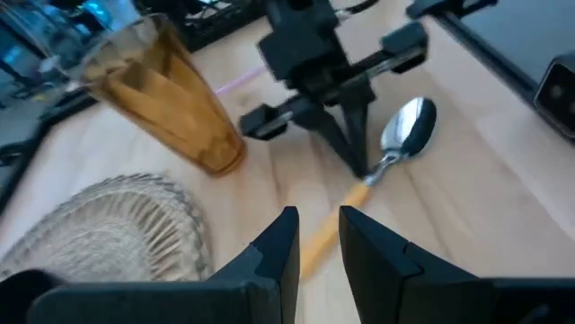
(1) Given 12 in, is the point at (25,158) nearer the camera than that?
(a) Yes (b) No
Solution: (b) No
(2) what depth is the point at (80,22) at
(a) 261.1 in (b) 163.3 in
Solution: (b) 163.3 in
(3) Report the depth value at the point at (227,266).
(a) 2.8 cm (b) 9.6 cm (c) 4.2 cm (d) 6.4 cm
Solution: (d) 6.4 cm
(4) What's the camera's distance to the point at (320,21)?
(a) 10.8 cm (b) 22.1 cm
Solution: (b) 22.1 cm
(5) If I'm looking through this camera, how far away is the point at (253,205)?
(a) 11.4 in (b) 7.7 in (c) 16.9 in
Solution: (a) 11.4 in
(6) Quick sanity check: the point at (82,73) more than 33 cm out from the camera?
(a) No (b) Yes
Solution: (a) No
